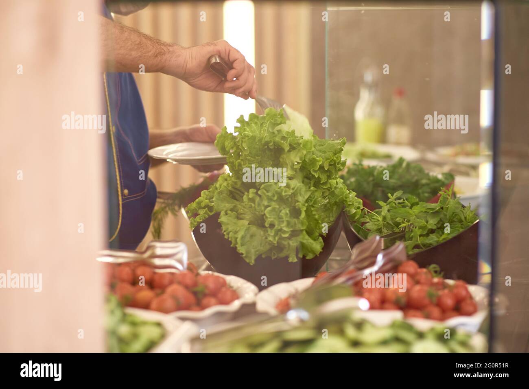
[request] How long is it, the white plate at (377,315)?
1: 28.6cm 2: 13.0cm 3: 2.7cm 4: 5.9cm
[reply] 1: 28.6cm
